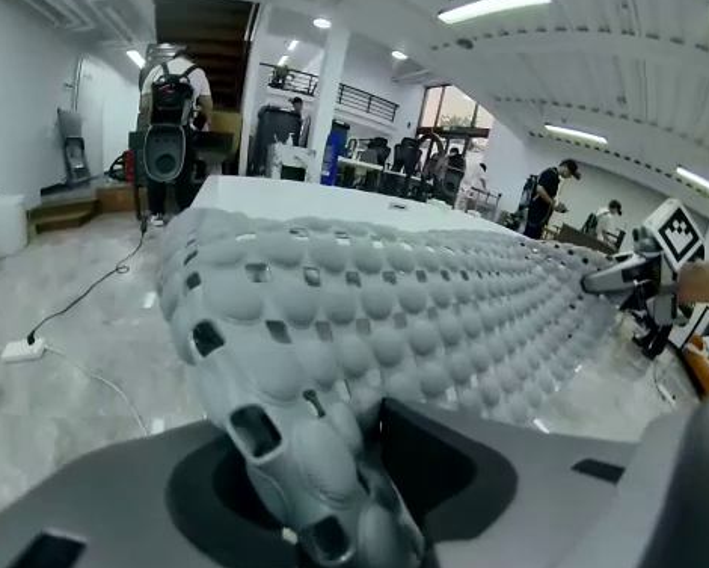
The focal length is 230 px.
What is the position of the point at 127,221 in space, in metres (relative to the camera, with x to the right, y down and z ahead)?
(-2.176, -0.636, 1.560)

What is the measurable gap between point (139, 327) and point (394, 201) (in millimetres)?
1189

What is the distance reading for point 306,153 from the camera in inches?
86.66

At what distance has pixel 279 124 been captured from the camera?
2.431m

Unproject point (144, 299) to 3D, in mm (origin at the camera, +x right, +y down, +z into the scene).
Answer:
(-984, 68, 815)

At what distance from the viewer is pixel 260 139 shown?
2.433 metres

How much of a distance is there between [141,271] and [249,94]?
8.251 feet

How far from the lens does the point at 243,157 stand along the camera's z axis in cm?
241.9

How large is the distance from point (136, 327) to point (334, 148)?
1036 millimetres

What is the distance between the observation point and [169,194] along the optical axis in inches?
62.67

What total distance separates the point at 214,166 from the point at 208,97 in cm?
88.0

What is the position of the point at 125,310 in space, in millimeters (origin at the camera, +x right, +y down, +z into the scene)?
(-1011, 111, 725)

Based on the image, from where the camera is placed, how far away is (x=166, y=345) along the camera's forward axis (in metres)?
0.665

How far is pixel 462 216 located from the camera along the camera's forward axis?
1.141 m

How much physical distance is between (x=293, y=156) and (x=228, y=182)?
73.07 inches

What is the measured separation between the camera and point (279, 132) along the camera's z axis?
2469 millimetres

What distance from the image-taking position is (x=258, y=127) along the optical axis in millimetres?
2407
